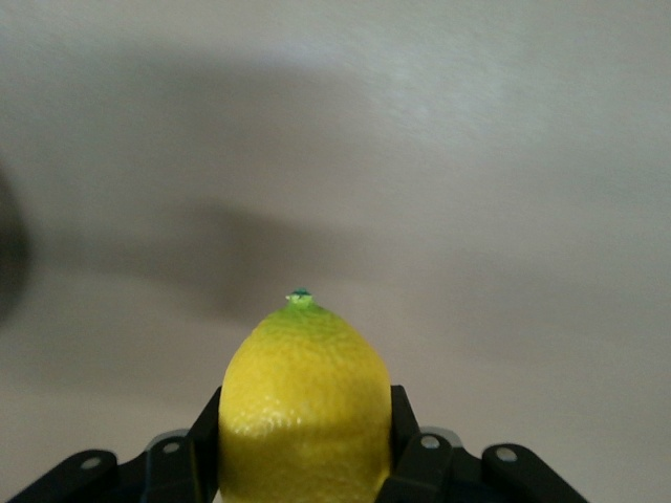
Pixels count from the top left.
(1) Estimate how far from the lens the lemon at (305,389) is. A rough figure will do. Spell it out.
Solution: Twelve centimetres.
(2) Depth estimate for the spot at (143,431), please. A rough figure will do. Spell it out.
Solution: Thirty-three centimetres.
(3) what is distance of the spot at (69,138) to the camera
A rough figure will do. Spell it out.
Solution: Twenty-five centimetres.
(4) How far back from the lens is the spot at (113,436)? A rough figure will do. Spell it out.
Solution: Thirty-three centimetres.
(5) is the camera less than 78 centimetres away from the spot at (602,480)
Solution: Yes.
